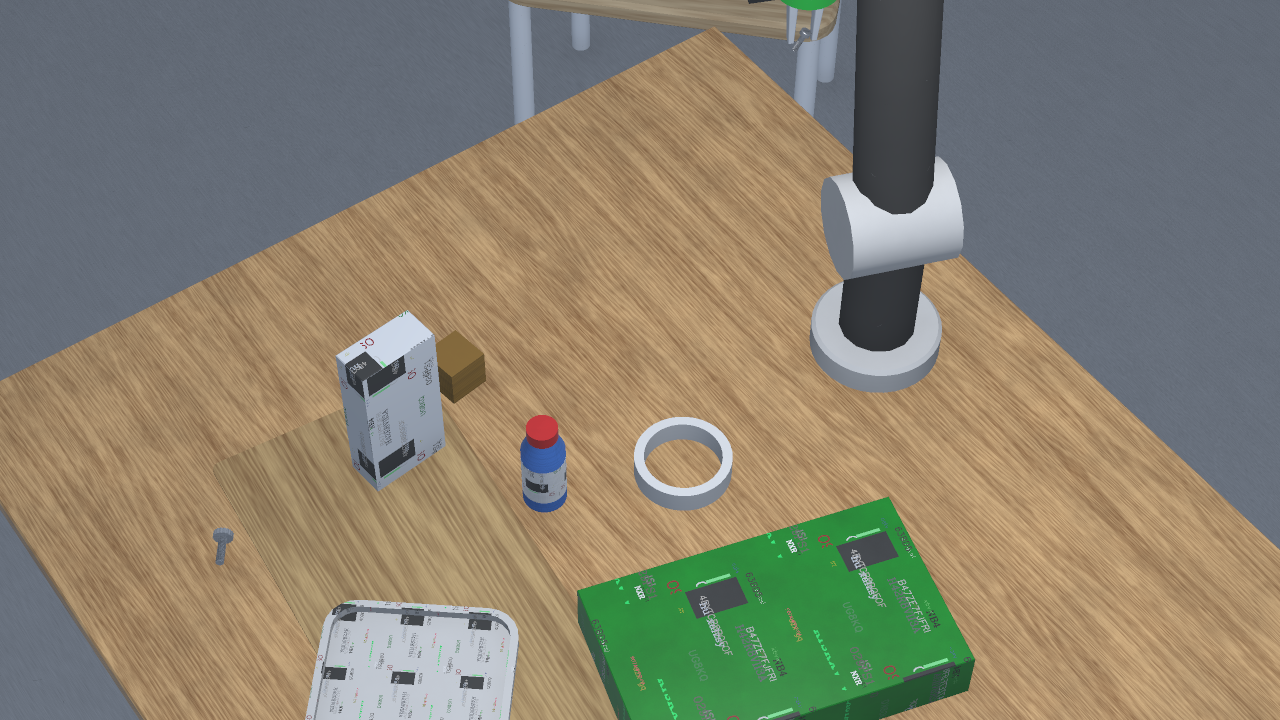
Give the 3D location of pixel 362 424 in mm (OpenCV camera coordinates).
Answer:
(-258, 60, 2102)

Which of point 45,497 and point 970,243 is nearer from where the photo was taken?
point 45,497

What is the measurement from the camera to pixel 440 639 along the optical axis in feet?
6.774

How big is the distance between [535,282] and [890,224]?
0.423m

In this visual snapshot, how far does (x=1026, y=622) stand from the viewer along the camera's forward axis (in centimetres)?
208.6

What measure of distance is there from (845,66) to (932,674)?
165.3 centimetres

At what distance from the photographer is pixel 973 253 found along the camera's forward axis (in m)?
3.231

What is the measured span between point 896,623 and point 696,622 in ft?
0.586

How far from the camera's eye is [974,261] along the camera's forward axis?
322.1cm

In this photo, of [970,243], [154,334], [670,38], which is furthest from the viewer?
[670,38]

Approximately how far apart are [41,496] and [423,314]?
1.381ft

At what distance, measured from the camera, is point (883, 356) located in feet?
7.347

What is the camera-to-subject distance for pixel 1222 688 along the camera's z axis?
204.4 centimetres

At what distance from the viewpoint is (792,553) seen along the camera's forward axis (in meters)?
2.064

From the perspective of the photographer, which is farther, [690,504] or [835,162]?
[835,162]

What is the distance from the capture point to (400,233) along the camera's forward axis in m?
2.386

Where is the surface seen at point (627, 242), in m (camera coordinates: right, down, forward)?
(-0.013, -0.124, 2.380)
